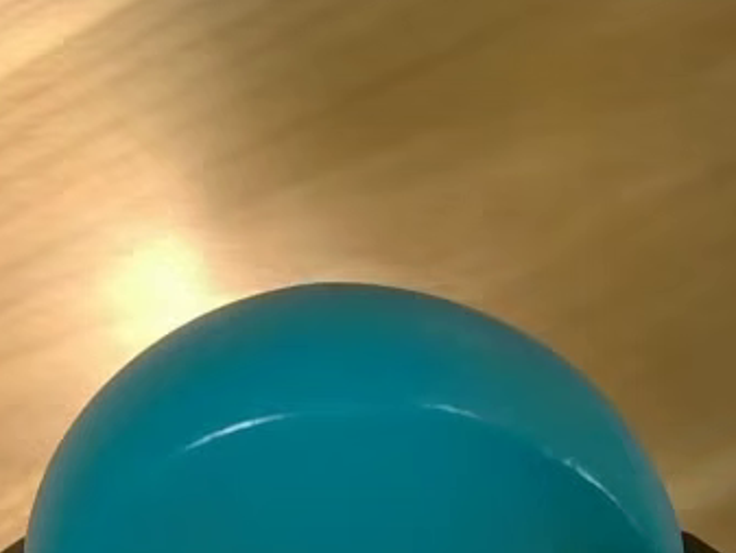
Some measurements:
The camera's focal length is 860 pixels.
What's the camera's distance to the surface at (188, 7)? Answer in inches. Format: JSON
Answer:
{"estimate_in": 6.8}
What's the camera's distance to the surface at (632, 230)? Answer in inches. Format: JSON
Answer:
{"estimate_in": 7.6}
What's the camera's distance to the surface at (710, 473)? Answer in inches. Format: JSON
Answer:
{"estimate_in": 8.3}
What's the camera's distance to the surface at (110, 267)? Answer in inches. Format: JSON
Answer:
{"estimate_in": 7.4}
